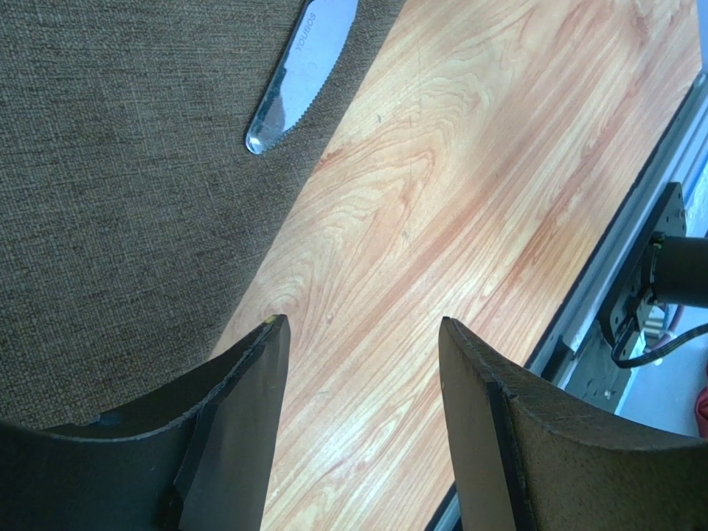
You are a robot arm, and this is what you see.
Question: farther from camera: the surface at <391, 113> or the surface at <585, 76>? Tell me briefly.
Answer: the surface at <585, 76>

Question: which one is more distant the surface at <535, 264> or the surface at <674, 190>
Tell me briefly.
Answer: The surface at <674, 190> is the farther one.

Question: Camera-to-surface at <636, 307> range (mm)? Roughly is fine. Tell me briefly.
Answer: Estimated at 408 mm.

